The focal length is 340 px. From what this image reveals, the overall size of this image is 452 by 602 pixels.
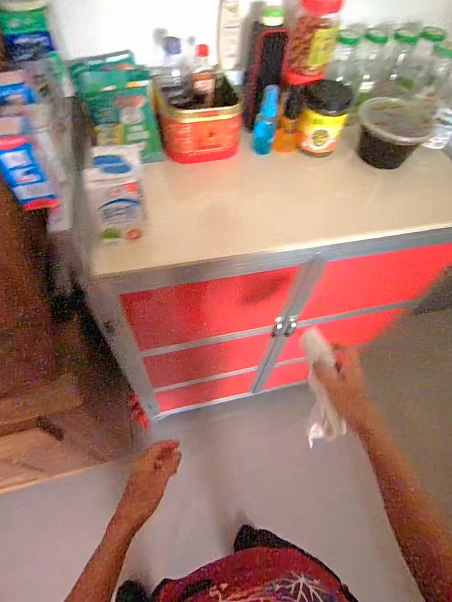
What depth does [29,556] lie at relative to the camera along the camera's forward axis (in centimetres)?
126.4

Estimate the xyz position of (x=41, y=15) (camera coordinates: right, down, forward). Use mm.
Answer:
(-266, -410, 482)

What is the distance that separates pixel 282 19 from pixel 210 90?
165 millimetres

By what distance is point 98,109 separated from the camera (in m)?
0.60

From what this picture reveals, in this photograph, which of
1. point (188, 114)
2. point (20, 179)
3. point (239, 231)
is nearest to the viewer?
point (20, 179)

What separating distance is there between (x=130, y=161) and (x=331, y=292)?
0.64m

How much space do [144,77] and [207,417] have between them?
1.13m

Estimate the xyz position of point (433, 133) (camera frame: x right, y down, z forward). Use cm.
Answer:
(40.8, -32.9, 65.8)

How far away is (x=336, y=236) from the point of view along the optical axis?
0.86 m

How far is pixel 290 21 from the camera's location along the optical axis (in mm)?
592

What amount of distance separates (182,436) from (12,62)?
121.8 centimetres

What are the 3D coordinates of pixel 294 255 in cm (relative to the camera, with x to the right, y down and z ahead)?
(18.3, -12.3, 89.8)

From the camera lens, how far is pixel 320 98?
2.012ft

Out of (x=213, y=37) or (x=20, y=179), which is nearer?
(x=20, y=179)

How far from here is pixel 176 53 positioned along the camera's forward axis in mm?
571

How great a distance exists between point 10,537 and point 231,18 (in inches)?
68.42

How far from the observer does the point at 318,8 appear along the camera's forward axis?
0.56m

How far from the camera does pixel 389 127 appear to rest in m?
0.65

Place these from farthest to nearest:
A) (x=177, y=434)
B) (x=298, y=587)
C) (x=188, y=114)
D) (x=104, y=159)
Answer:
(x=177, y=434)
(x=188, y=114)
(x=104, y=159)
(x=298, y=587)

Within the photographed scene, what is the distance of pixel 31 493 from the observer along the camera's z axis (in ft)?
4.33

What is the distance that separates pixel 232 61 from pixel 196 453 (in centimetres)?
127.3

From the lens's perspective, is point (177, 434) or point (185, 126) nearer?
point (185, 126)
